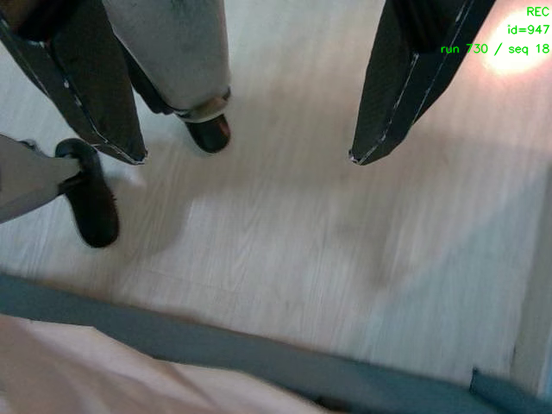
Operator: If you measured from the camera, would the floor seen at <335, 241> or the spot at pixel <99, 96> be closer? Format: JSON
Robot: {"answer": "spot at pixel <99, 96>"}
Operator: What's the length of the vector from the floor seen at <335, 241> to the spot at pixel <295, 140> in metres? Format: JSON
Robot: {"answer_m": 0.203}
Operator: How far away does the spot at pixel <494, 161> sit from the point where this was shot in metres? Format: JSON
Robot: {"answer_m": 0.693}
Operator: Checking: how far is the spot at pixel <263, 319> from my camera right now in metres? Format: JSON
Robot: {"answer_m": 0.640}
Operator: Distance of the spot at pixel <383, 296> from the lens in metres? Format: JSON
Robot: {"answer_m": 0.665}
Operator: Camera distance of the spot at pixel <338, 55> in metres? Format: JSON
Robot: {"answer_m": 0.662}
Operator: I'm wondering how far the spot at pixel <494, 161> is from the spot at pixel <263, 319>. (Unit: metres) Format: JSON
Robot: {"answer_m": 0.549}
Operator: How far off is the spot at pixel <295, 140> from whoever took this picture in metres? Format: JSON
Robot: {"answer_m": 0.648}
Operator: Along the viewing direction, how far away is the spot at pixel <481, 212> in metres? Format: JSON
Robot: {"answer_m": 0.691}
